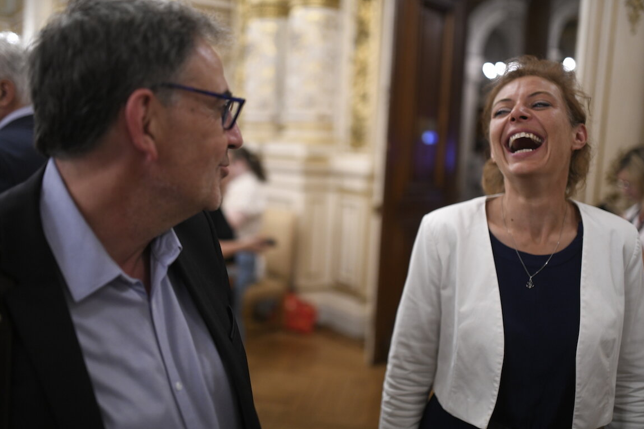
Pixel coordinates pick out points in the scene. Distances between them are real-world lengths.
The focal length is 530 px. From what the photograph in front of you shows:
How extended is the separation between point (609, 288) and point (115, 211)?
112 cm

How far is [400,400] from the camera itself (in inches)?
55.6

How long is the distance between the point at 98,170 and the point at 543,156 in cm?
104

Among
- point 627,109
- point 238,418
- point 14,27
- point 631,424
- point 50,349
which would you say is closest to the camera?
point 50,349

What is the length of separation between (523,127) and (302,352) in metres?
3.12

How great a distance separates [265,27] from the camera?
5.29 metres

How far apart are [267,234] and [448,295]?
3501mm

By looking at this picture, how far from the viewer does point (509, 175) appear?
54.4 inches

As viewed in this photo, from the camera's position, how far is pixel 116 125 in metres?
0.85

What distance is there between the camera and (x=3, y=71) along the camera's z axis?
1728 millimetres

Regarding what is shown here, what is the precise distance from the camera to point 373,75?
4472 mm

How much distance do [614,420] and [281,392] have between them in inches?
93.5

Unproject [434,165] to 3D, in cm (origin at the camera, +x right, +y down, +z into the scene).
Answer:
(84, -36, 396)

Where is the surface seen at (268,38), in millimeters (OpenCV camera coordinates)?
(-536, -1746, 5286)

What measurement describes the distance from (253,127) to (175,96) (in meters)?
4.71

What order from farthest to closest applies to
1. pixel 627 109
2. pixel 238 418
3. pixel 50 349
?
1. pixel 627 109
2. pixel 238 418
3. pixel 50 349

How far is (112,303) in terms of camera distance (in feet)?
2.89

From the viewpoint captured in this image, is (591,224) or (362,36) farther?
(362,36)

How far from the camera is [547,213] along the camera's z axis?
1.39 metres

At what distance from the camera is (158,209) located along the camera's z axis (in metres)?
0.91

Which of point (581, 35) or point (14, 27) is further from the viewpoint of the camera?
point (14, 27)

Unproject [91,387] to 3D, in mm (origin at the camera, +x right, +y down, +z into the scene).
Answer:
(-335, 250, 768)

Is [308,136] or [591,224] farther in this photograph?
[308,136]
